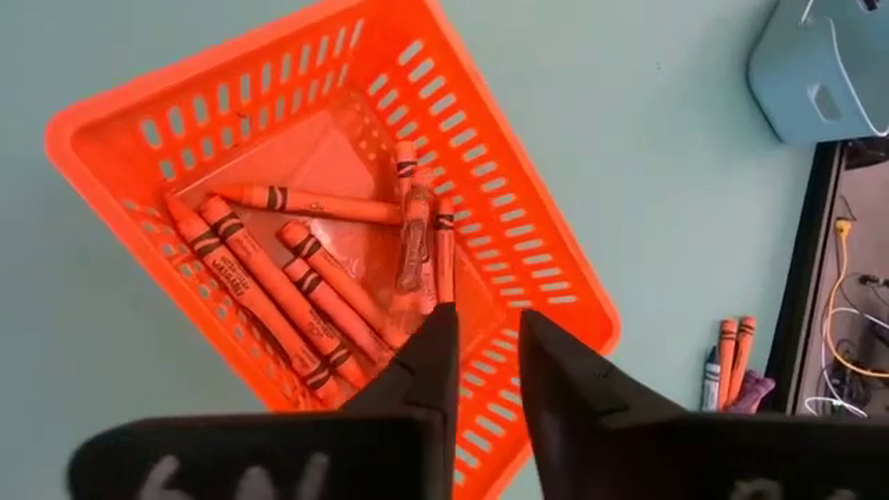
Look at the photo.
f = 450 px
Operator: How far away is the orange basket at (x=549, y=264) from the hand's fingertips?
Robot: 0.075 m
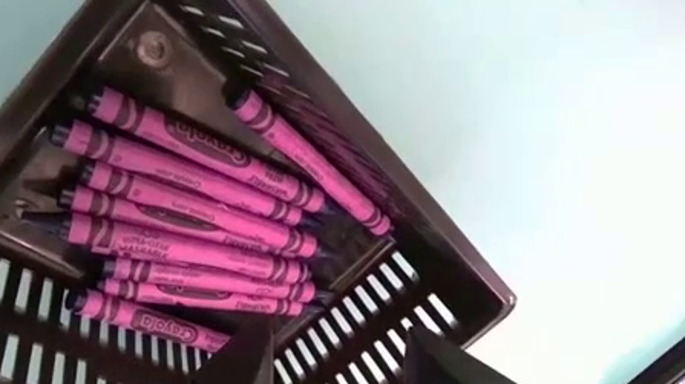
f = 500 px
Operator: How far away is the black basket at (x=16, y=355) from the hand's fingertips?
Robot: 0.085 m
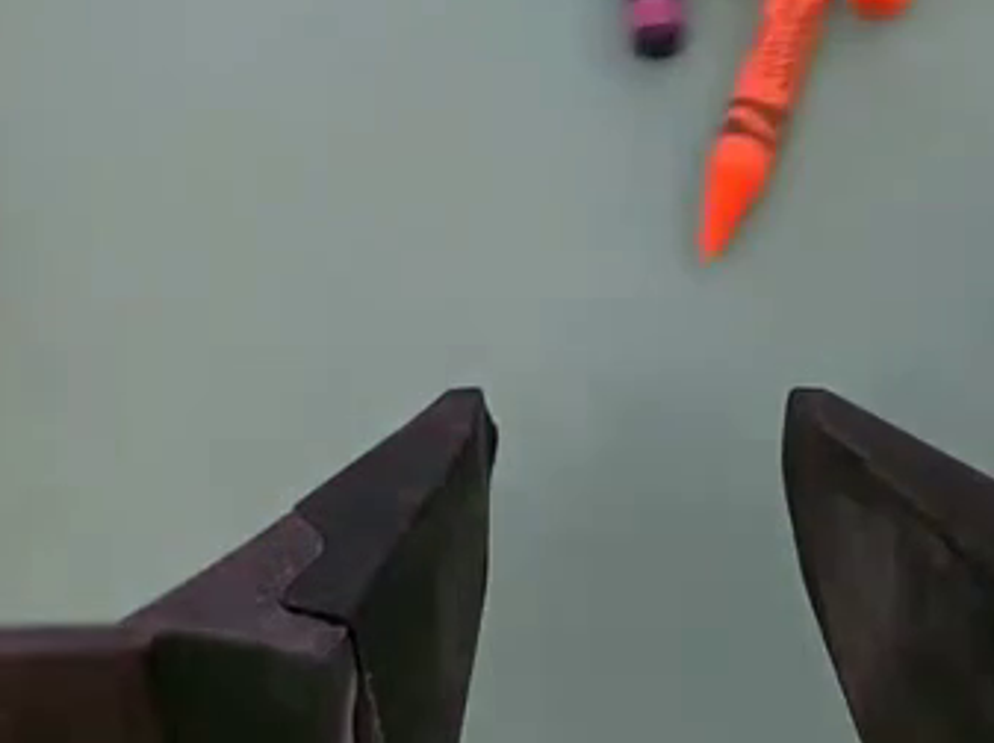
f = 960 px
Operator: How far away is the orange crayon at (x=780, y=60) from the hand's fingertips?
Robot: 0.066 m
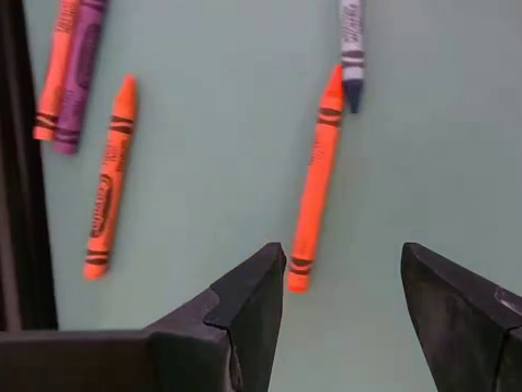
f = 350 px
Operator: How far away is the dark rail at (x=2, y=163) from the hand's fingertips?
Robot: 0.148 m
